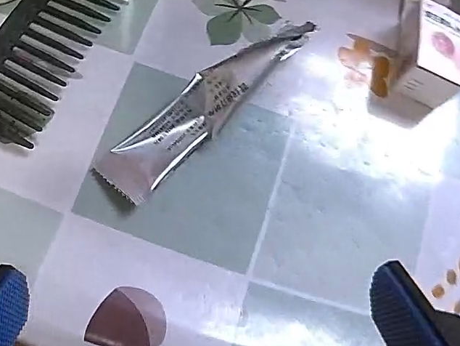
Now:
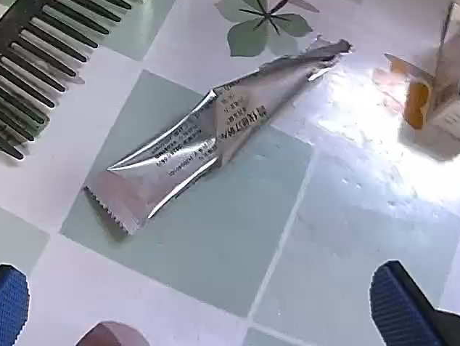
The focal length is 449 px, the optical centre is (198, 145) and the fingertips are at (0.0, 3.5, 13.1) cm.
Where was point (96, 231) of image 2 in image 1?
[104, 207]
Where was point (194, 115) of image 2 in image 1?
[184, 97]
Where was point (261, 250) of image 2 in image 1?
[253, 212]
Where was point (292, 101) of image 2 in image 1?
[268, 79]
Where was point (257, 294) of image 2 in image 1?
[254, 252]
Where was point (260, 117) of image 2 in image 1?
[242, 93]
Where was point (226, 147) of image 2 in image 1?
[214, 123]
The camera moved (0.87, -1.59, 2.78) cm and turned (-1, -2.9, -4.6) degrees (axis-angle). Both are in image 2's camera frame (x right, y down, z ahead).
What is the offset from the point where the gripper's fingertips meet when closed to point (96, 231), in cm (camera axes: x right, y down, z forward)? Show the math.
Same point in image 1: (104, 207)
Lens distortion: small
With the camera's turn undone = (104, 207) rotated by (1, 2.9, 4.6) degrees = (123, 192)
Shift in y = 192 - 231 = -39 px
Pixels from centre = 192 - 145 = 47 px
Depth = (focal length × move down - pixels from centre × move ahead) / shift = (449 × (-1.59) - 47 × 2.78) / (-39) = (-713.91 - 130.66) / (-39) = -844.57 / (-39) = 21.7 cm
Right of the camera ≈ -5.1 cm
Down from the camera ≈ 4.3 cm
Offset = (right, down, depth) - fingertips = (-5.1, 4.3, 21.7) - (0.0, 3.5, 13.1) = (-5.1, 0.8, 8.6) cm
Would closing now pinch that exact spot? no
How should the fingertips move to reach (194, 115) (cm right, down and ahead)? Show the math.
Same point in image 1: (184, 97)
Lens distortion: small
With the camera's turn undone = (184, 97) rotated by (1, 2.9, 4.6) degrees = (211, 89)
Shift in y = 89 - 115 = -26 px
Pixels from centre = 89 - 145 = -56 px
Depth = (focal length × move down - pixels from centre × move ahead) / shift = (449 × (-1.59) - (-56) × 2.78) / (-26) = (-713.91 - (-155.68)) / (-26) = -558.23 / (-26) = 21.5 cm
Right of the camera = (x - centre x) × depth / focal length = (194 - 198) × 21.5 / 449 = -0.2 cm
Down from the camera = (y - centre y) × depth / focal length = (115 - 145) × 21.5 / 449 = -1.4 cm
Offset = (right, down, depth) - fingertips = (-0.2, -1.4, 21.5) - (0.0, 3.5, 13.1) = (-0.2, -4.9, 8.4) cm
Would closing now pinch that exact spot? no
